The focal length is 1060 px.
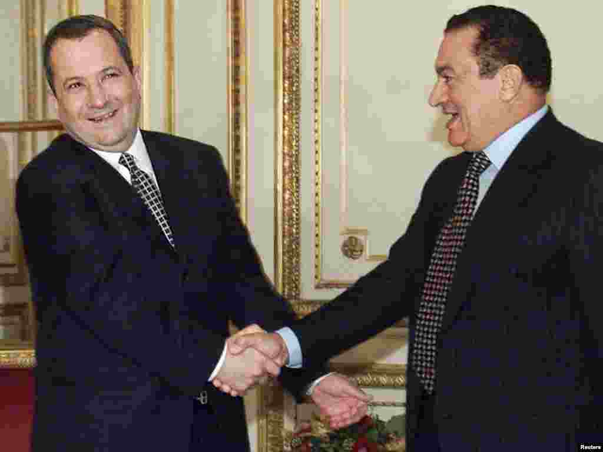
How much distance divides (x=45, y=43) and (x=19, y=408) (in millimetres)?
1882

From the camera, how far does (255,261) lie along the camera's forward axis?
127 inches

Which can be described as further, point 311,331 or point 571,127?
point 571,127

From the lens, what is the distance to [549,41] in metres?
4.48

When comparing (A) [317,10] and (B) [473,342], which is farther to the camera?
(A) [317,10]

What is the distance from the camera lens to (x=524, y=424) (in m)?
2.51

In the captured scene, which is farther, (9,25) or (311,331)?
(9,25)

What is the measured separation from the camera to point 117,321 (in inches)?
109

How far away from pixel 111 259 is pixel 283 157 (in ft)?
6.64

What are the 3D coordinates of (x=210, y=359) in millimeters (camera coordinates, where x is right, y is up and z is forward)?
(-247, -364, 2877)

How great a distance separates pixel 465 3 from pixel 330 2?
1.97ft

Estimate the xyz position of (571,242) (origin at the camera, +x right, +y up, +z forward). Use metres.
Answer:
(0.64, -0.04, 2.49)

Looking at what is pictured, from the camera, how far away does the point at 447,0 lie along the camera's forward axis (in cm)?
459

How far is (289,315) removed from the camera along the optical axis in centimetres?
330

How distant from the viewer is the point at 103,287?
2807 mm

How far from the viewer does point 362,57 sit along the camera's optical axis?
185 inches

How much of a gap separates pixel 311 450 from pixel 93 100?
202 centimetres

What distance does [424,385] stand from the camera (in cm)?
278

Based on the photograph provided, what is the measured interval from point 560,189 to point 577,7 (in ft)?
7.03

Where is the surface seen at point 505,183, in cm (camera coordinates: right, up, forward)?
(51, 11, 266)

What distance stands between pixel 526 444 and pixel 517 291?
0.36 metres

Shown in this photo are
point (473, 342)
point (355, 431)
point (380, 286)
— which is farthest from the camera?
point (355, 431)

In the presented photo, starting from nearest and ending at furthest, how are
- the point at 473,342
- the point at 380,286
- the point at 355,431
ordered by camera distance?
the point at 473,342 < the point at 380,286 < the point at 355,431
